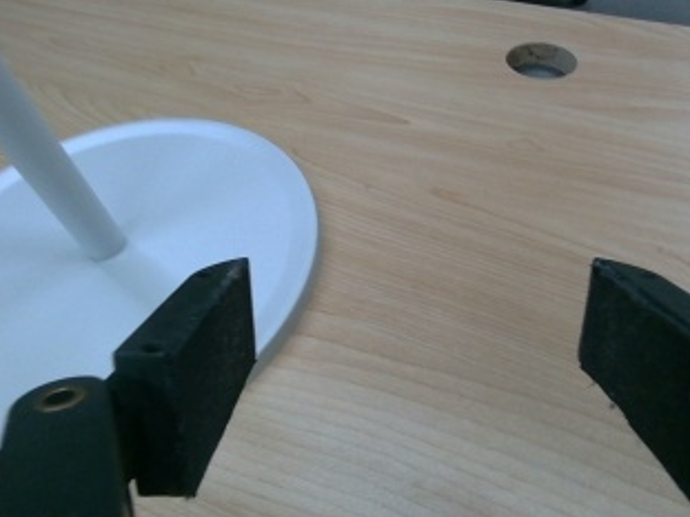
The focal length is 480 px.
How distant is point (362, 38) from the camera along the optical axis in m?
0.375

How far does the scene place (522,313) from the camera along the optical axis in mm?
210

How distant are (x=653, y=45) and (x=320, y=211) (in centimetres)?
28.2

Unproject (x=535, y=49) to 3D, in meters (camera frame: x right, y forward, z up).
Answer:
(0.141, 0.345, 0.154)

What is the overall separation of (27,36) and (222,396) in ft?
1.550

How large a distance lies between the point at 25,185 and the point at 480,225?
0.833 feet

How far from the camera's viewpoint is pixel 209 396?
80 millimetres

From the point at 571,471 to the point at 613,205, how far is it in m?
0.142

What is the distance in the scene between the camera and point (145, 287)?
228 mm

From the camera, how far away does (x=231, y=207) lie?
25.6 centimetres

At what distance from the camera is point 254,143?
11.24 inches

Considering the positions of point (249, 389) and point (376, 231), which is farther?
point (376, 231)

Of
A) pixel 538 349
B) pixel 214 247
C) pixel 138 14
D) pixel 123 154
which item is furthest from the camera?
pixel 138 14

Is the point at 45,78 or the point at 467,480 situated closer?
the point at 467,480

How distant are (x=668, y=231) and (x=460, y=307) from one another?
11.6cm

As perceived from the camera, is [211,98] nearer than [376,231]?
No

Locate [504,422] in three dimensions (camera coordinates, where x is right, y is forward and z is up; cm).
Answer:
(6.1, 18.1, -6.3)

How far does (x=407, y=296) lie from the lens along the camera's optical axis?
0.728ft

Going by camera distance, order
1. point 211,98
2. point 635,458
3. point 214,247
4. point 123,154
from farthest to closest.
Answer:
1. point 211,98
2. point 123,154
3. point 214,247
4. point 635,458

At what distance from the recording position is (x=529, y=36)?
0.357 metres

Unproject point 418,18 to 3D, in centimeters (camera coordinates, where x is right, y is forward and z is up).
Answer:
(6.0, 38.8, 19.5)

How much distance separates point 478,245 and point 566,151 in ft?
0.301

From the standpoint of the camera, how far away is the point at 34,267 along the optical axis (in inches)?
9.55
